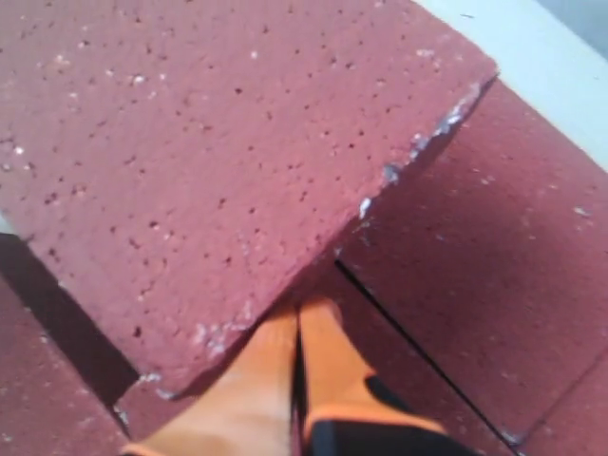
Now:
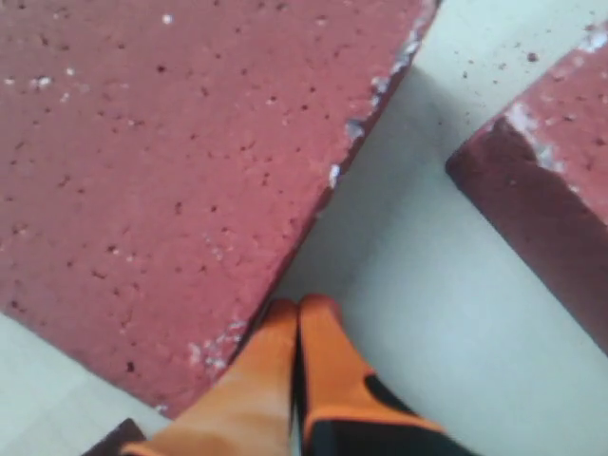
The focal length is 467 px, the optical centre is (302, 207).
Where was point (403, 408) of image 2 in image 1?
on the gripper
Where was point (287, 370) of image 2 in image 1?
on the gripper
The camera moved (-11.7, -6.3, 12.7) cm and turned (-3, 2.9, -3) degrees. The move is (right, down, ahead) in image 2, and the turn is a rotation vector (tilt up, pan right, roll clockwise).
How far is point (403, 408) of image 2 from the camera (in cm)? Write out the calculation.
In image 1: it moves with the camera, so can't triangulate
Estimated depth ≈ 7.2 cm
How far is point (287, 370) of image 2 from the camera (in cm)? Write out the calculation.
In image 1: it moves with the camera, so can't triangulate
Estimated depth ≈ 8.3 cm
